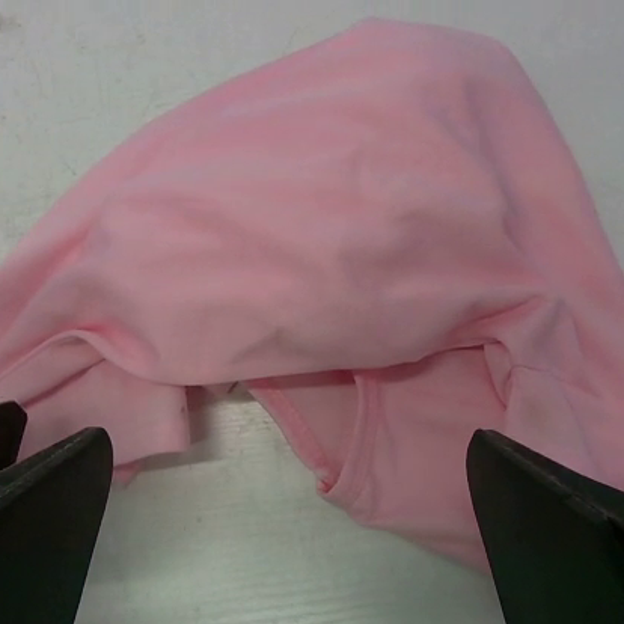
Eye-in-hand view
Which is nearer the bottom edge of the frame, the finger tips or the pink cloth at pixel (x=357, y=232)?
the finger tips
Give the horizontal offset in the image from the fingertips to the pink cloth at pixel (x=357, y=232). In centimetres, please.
3.2 cm right
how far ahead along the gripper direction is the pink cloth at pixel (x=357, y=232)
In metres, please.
0.122 m
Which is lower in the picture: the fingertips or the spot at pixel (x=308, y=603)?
the spot at pixel (x=308, y=603)
